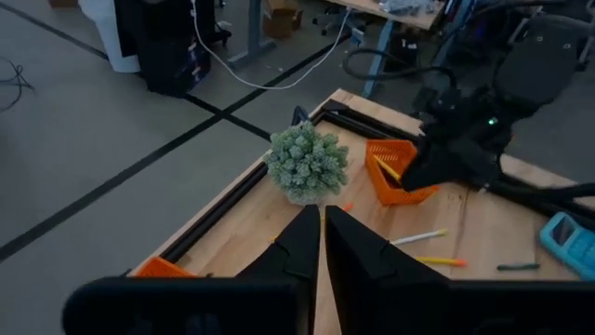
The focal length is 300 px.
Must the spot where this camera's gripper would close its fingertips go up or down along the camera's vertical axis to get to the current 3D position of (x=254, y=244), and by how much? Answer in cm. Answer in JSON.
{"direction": "down", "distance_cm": 10.6}

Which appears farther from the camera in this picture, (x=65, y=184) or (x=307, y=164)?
(x=65, y=184)

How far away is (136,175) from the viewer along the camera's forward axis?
1658mm

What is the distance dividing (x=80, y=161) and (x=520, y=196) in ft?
6.567

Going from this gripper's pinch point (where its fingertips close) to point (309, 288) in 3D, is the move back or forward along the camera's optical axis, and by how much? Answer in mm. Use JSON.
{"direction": "back", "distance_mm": 48}

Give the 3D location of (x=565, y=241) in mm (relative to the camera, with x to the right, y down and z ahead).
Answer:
(517, 138, 578)

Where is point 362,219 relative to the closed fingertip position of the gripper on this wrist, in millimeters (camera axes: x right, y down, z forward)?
(110, 75, 469)

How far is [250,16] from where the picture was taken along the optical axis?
270.9 cm

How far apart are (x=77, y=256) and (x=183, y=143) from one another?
0.850 meters

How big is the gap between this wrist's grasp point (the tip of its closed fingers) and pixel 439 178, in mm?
340

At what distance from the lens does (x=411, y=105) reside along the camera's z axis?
2646mm

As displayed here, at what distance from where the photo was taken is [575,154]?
2423 mm

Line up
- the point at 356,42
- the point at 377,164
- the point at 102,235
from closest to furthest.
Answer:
the point at 377,164, the point at 102,235, the point at 356,42

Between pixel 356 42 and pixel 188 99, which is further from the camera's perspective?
pixel 356 42

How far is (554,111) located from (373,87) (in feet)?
6.174

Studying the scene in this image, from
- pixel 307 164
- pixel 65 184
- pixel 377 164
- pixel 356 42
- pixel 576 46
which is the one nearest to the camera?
pixel 576 46

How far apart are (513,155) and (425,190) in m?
2.229

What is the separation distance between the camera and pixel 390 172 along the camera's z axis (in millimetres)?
651

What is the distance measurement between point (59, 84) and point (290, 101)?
171.6cm

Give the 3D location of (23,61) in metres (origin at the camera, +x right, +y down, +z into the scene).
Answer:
(-2.161, -0.849, 2.337)

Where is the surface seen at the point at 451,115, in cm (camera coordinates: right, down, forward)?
(19.2, -6.9, 37.8)

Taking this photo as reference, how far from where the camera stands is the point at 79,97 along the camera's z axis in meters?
2.106

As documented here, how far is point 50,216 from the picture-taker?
4.598 ft

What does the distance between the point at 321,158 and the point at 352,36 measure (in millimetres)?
3549

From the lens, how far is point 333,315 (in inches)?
17.29

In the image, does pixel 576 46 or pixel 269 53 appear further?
pixel 269 53

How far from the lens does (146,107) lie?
212.3cm
